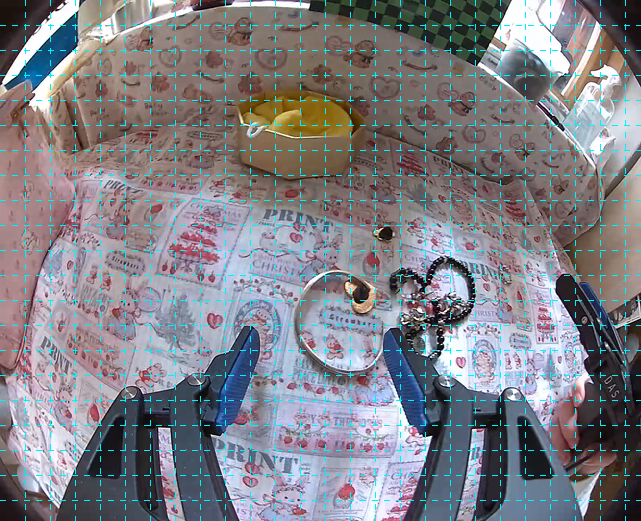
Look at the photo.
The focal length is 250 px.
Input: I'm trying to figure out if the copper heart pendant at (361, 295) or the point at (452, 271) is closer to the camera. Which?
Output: The copper heart pendant at (361, 295).
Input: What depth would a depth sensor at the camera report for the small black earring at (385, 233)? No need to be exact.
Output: 191 millimetres.
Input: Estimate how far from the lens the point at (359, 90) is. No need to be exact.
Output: 228 millimetres.
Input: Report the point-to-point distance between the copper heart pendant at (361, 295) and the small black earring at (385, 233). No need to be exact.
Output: 57 millimetres.
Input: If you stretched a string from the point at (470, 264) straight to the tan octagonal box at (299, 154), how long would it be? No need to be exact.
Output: 182 millimetres.
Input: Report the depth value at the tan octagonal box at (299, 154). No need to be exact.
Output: 180 millimetres.
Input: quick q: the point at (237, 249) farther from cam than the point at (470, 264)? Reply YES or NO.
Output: NO.
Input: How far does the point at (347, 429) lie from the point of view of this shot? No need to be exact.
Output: 122 millimetres.
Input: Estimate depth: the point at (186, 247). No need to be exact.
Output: 154 millimetres.
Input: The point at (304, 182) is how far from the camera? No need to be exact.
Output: 202 millimetres.
